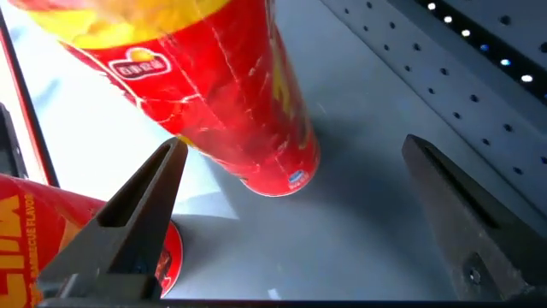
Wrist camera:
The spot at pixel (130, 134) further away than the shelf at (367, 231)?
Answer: yep
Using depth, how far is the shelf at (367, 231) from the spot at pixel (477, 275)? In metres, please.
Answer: roughly 0.118 metres
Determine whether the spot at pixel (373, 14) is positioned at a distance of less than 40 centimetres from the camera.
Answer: yep
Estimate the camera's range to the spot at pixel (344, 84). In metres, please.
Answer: roughly 0.233 metres
